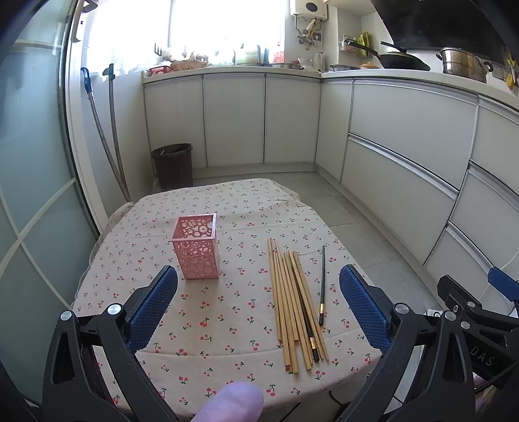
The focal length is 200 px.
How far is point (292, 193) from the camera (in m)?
0.717
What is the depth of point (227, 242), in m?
0.449
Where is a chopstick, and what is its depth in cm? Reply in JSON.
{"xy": [321, 308], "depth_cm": 29.5}
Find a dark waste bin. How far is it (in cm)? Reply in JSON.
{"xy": [172, 160], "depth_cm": 99.4}
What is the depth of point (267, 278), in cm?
36.1
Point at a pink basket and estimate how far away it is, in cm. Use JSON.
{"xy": [193, 239], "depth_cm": 29.8}
